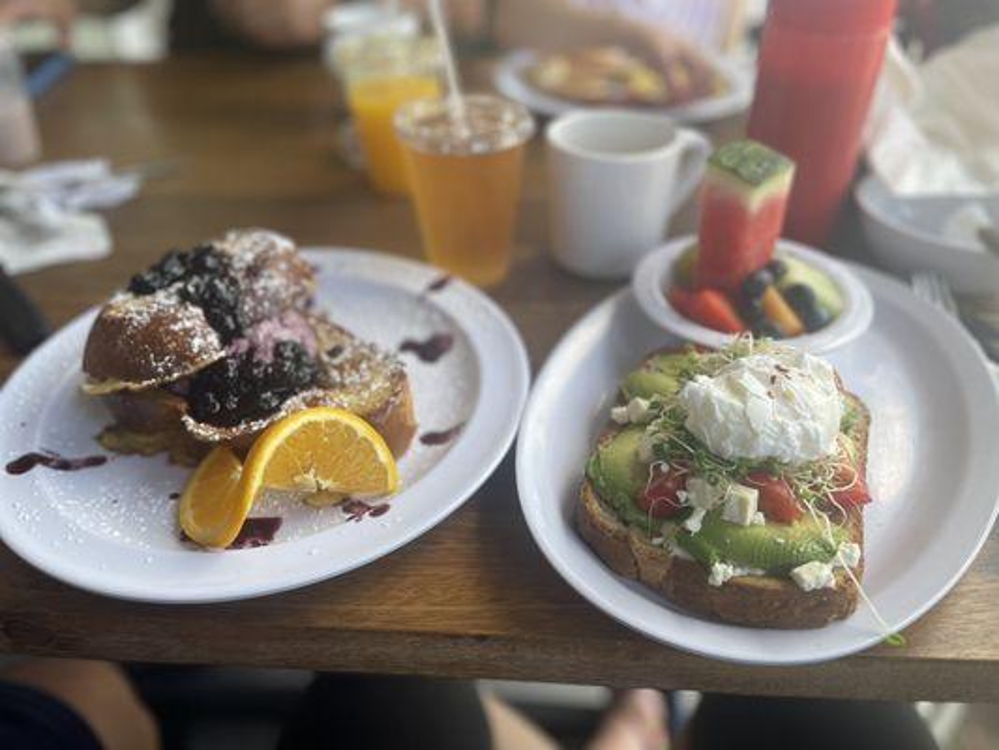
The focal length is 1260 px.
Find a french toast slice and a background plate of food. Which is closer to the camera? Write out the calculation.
French toast slice: pixel (336, 389), depth ≈ 59.5 cm
Background plate of food: pixel (625, 83), depth ≈ 91.0 cm
Depths: 59.5 < 91.0
Closer: french toast slice
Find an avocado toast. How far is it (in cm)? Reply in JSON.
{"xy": [733, 484], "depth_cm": 49.7}
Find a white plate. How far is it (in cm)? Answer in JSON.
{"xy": [683, 113], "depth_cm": 86.6}
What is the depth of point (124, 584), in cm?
50.4
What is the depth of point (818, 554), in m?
0.491
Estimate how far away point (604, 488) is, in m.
0.525
